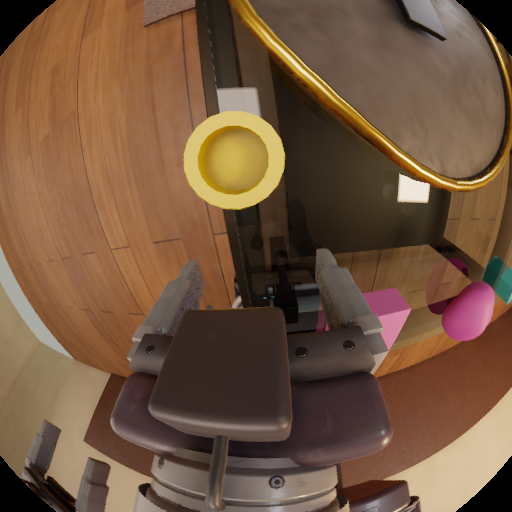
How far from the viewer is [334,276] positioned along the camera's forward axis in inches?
4.47

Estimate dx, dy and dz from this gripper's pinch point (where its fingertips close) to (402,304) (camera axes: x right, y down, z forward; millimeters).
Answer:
(180, 49, 31)

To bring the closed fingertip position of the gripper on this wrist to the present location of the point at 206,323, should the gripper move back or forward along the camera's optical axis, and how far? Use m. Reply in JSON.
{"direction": "back", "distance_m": 0.107}

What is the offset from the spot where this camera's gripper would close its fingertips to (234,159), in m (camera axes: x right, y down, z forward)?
(-0.020, -0.095, -0.003)

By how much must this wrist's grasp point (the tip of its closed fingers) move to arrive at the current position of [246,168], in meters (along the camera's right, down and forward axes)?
(-0.009, -0.087, 0.001)

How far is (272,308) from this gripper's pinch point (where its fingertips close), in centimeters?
10.4

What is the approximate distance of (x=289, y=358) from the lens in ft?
0.198

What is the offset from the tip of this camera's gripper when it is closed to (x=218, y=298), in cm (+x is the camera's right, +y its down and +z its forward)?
(-16.4, 17.4, 66.9)

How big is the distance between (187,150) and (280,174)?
0.076 metres

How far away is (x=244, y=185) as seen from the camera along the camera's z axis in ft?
0.547

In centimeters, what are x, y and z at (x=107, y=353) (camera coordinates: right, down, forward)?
(-135.6, 89.0, 126.5)

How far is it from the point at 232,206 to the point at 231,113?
75mm

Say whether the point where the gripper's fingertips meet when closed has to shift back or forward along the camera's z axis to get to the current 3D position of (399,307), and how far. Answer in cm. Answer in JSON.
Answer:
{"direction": "forward", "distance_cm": 2.9}

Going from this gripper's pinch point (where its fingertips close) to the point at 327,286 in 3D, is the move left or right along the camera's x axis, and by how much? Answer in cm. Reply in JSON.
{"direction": "right", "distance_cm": 4.1}

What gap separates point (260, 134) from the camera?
4.96 inches

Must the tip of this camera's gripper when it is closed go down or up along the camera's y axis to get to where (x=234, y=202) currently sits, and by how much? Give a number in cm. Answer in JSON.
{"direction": "up", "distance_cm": 5.4}

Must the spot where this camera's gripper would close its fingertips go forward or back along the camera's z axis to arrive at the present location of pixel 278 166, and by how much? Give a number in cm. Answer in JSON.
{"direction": "back", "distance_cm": 2.0}

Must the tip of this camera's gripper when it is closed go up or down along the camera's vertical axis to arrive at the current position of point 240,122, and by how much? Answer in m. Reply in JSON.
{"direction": "up", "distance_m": 0.110}

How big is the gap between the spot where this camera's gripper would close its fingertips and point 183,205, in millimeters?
565

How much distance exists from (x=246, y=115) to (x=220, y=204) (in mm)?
75
